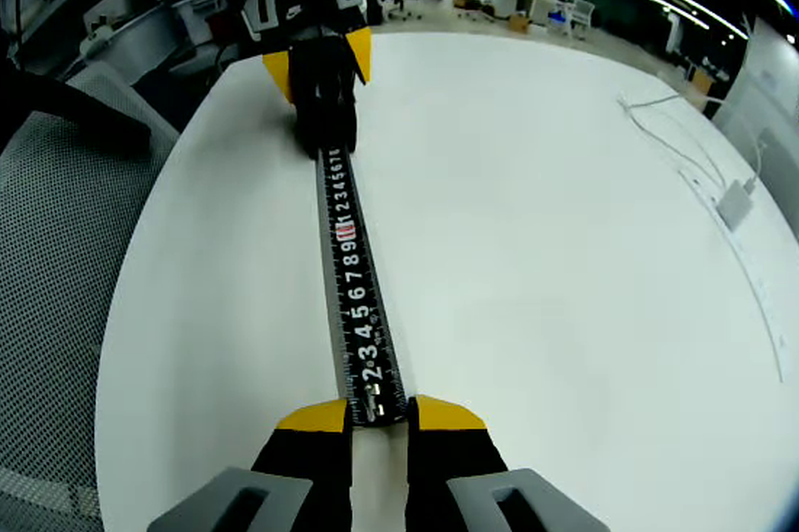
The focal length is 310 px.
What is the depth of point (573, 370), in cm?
12.5
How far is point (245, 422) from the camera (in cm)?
11.6
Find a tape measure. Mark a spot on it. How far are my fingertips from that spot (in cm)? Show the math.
Where the fingertips would meet: at (391, 388), depth ≈ 12.5 cm
Tape measure: at (360, 331), depth ≈ 13.5 cm
Forward = object depth - fingertip depth = 13.5 - 12.5 = 1.0 cm
Right of the fingertips ≈ -1.4 cm
Down from the fingertips ≈ -2.4 cm
Total distance = √(forward² + right² + down²) = √(1.0² + (-1.4)² + (-2.4)²) = 3.0 cm
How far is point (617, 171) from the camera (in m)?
0.219
